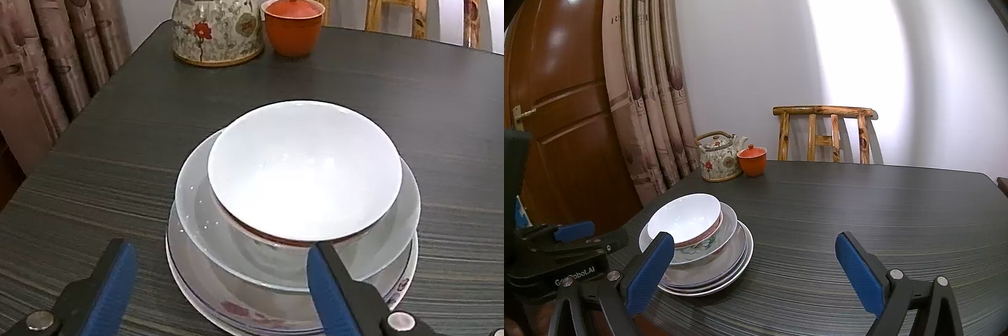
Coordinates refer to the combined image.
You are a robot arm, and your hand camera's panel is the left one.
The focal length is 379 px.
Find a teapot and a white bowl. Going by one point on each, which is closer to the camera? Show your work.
Teapot: at (217, 18), depth ≈ 47.0 cm
White bowl: at (302, 178), depth ≈ 22.2 cm
Depths: 22.2 < 47.0
Answer: white bowl
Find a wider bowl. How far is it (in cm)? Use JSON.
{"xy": [407, 212], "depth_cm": 20.0}
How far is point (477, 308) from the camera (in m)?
0.22
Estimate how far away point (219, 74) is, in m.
0.49
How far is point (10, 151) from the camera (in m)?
0.91
